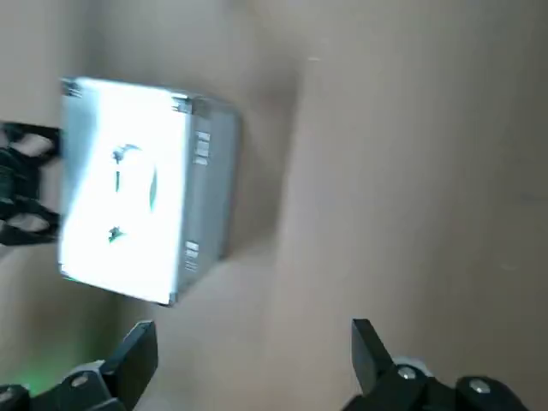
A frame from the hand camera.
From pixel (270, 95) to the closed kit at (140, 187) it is 22 cm.
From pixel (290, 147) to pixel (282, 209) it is 9 cm.
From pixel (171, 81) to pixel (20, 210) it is 27 cm.
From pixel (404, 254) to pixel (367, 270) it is 6 cm.
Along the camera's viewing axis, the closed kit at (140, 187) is 37 cm out.
